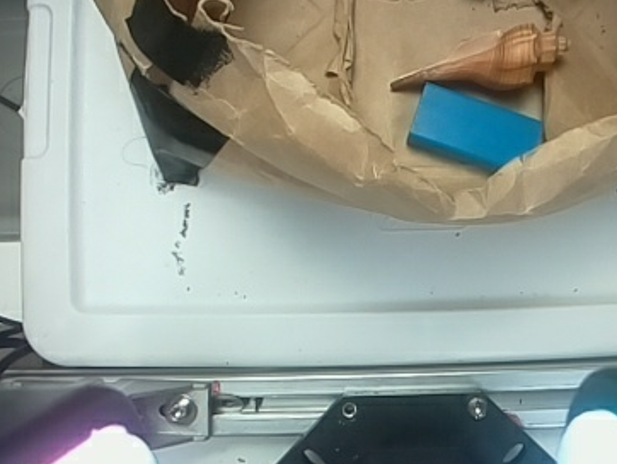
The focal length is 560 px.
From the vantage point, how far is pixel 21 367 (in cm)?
30.1

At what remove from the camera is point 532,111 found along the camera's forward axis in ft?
0.907

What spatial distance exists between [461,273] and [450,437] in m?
0.078

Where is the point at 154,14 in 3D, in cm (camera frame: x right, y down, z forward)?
(-4.5, -6.2, 16.1)

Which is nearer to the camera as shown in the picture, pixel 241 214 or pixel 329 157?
pixel 329 157

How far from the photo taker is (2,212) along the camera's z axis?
314mm

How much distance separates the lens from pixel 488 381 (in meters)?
0.271

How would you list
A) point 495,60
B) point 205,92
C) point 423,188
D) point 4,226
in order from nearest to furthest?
point 423,188, point 205,92, point 495,60, point 4,226

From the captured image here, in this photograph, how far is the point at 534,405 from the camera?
0.890ft

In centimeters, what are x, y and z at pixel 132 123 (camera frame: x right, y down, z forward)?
(-9.2, -5.6, 29.4)

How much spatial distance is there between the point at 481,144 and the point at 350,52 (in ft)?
0.261

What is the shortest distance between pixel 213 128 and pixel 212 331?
127mm

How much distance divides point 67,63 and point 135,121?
0.049 metres

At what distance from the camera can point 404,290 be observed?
0.919ft

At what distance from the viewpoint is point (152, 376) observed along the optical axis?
0.287 m

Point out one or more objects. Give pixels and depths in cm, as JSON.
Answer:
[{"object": "white counter", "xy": [416, 266], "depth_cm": 28.0}]

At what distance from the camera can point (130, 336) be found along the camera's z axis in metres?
0.288
